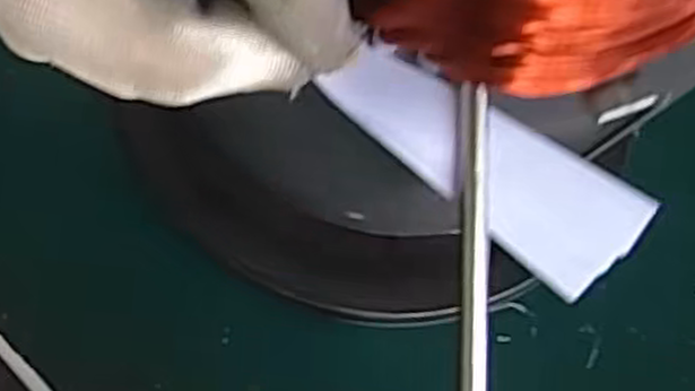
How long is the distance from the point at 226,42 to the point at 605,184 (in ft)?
0.28

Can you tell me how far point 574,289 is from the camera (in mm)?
201

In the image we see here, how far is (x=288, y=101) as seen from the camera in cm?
19.0

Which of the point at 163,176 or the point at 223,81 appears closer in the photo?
the point at 223,81

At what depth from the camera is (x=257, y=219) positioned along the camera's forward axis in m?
0.31

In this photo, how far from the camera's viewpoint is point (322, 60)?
179mm

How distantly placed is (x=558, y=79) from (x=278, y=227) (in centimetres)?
14.7

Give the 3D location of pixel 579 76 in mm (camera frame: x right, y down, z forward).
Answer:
(47, -25, 183)

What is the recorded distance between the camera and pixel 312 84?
0.19 meters

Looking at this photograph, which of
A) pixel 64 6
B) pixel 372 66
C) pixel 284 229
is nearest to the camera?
pixel 64 6

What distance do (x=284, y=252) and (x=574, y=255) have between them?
0.13 meters

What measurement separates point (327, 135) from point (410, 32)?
3.2 centimetres

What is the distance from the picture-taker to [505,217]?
0.20m

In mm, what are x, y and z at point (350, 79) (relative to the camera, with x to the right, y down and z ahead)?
(1, -25, 188)

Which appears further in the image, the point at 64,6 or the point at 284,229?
the point at 284,229

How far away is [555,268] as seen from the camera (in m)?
0.20

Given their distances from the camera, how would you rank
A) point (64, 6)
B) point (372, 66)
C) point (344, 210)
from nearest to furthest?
1. point (64, 6)
2. point (372, 66)
3. point (344, 210)

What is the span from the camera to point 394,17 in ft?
0.59

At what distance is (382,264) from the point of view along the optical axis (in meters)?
0.31

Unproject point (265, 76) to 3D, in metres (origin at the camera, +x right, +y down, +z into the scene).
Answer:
(-0.017, -0.025, 0.179)

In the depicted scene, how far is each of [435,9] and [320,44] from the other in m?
0.02

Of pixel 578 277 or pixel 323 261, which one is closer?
pixel 578 277

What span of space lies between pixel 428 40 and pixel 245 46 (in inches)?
1.48
